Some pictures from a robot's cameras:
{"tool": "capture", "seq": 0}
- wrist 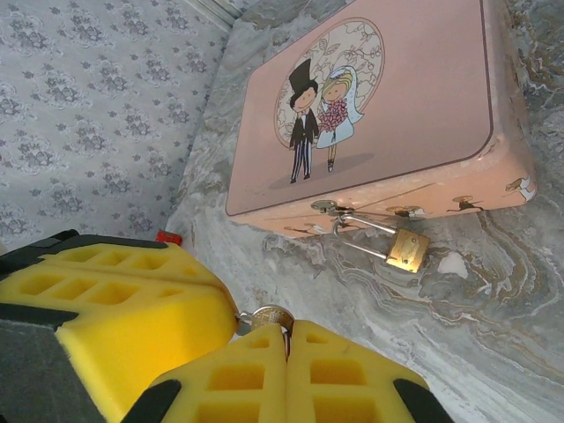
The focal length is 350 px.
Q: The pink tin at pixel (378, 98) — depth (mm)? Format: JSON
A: {"result_mm": 238}
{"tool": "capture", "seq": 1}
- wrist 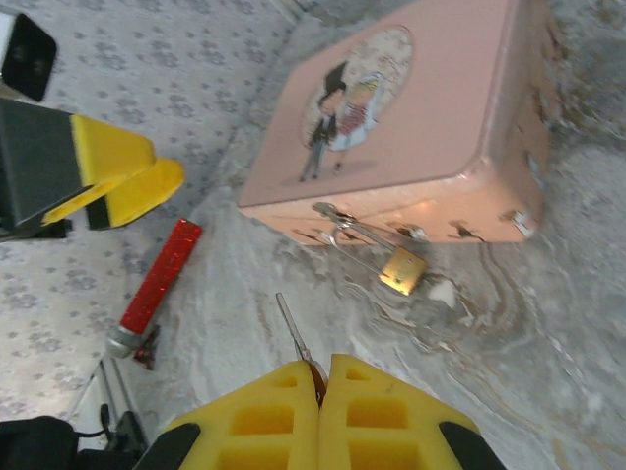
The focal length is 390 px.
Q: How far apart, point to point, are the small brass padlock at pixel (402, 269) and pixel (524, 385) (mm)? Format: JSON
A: {"result_mm": 105}
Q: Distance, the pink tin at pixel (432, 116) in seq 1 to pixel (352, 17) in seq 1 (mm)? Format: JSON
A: {"result_mm": 425}
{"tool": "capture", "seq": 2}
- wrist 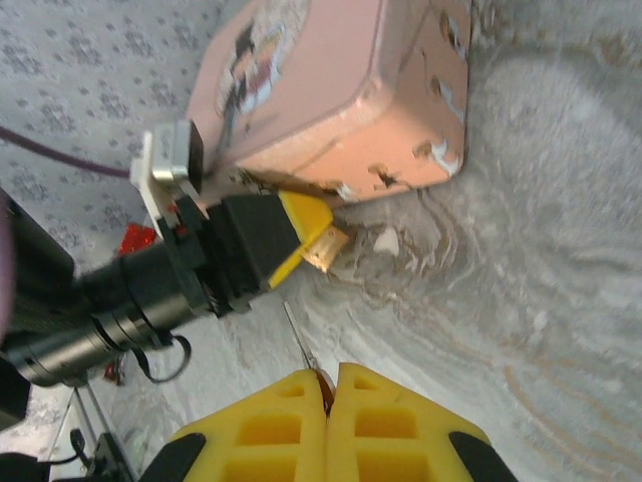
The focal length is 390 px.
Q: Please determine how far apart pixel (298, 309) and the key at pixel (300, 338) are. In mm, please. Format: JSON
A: {"result_mm": 24}
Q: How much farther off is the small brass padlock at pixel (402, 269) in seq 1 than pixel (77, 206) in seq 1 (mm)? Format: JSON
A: {"result_mm": 87}
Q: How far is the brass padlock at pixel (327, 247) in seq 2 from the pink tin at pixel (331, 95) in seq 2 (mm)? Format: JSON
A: {"result_mm": 101}
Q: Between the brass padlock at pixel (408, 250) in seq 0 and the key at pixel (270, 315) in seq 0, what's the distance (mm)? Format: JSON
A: {"result_mm": 193}
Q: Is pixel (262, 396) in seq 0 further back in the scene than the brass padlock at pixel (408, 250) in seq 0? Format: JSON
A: {"result": false}
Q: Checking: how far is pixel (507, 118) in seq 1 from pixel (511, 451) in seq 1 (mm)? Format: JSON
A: {"result_mm": 178}
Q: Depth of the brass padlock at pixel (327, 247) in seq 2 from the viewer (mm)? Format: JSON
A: {"result_mm": 261}
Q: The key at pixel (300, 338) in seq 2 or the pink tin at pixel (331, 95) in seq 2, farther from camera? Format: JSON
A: {"result": "key"}
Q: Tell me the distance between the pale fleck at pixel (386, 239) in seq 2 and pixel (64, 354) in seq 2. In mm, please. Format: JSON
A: {"result_mm": 202}
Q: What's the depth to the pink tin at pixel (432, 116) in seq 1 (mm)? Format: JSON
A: {"result_mm": 229}
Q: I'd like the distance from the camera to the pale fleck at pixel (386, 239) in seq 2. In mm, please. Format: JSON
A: {"result_mm": 259}
